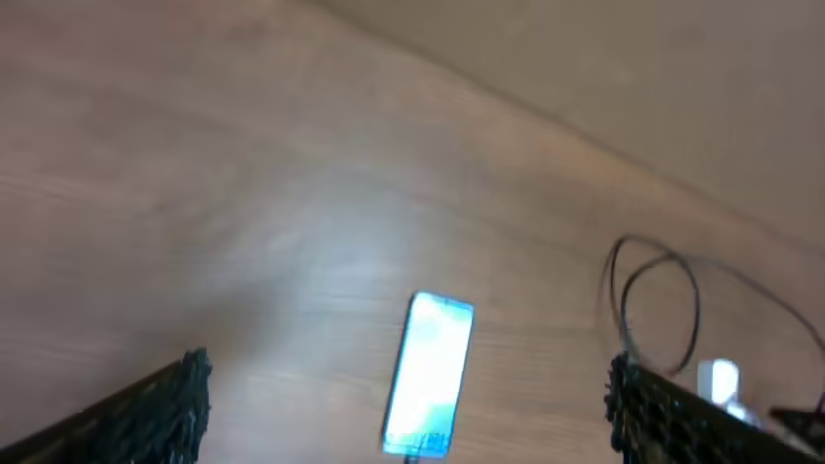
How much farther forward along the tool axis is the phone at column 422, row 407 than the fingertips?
about 9.4 in
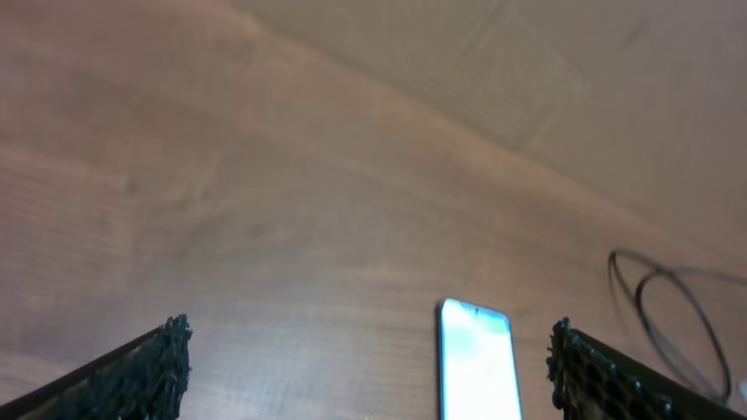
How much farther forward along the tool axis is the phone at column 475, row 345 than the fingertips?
about 6.5 in
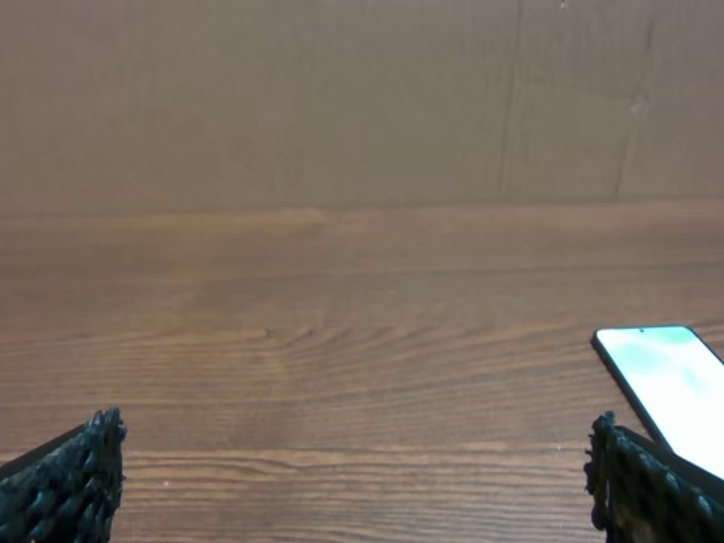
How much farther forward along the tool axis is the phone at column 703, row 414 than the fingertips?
about 6.4 in
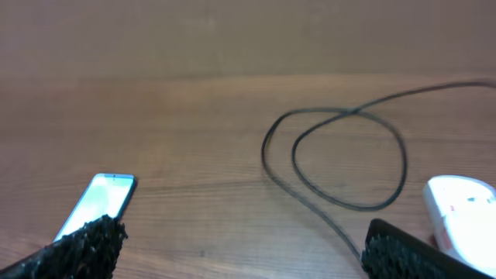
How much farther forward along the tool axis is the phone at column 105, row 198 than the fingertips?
about 8.8 in
